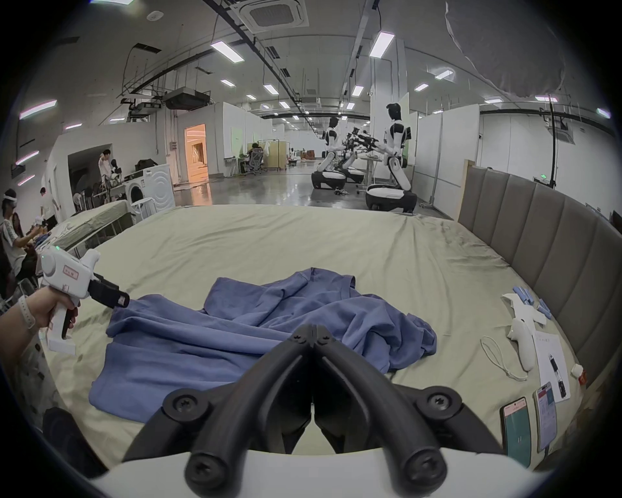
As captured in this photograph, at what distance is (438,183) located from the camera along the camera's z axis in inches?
101.91

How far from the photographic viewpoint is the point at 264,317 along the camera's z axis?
12.07 inches

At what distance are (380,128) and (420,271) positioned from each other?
5982 mm

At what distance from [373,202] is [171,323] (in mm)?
2489

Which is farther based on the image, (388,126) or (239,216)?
(388,126)

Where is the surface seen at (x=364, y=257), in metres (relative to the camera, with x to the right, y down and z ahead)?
(0.154, 0.023, 0.513)

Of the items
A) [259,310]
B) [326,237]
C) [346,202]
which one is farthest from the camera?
[346,202]

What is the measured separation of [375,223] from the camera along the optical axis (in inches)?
30.30

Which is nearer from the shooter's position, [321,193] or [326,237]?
[326,237]

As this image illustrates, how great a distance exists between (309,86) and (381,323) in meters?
9.400

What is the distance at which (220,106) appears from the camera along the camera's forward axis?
502.7cm

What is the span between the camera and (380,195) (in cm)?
225.4

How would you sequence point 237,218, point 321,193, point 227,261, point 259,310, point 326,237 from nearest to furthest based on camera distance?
1. point 259,310
2. point 227,261
3. point 326,237
4. point 237,218
5. point 321,193

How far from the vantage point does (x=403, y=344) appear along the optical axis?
24.0 centimetres

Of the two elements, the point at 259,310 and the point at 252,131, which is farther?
the point at 252,131

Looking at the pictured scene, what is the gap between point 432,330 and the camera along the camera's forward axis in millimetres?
259

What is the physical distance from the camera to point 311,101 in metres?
6.444

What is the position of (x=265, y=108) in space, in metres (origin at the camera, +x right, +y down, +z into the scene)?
(-2.003, -6.175, 6.384)

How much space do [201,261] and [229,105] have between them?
8022mm

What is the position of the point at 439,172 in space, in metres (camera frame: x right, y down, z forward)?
(2.204, -1.321, 2.489)

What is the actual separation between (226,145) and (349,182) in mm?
5026

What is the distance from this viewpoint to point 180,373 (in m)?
0.182

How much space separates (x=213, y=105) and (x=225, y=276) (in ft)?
26.277
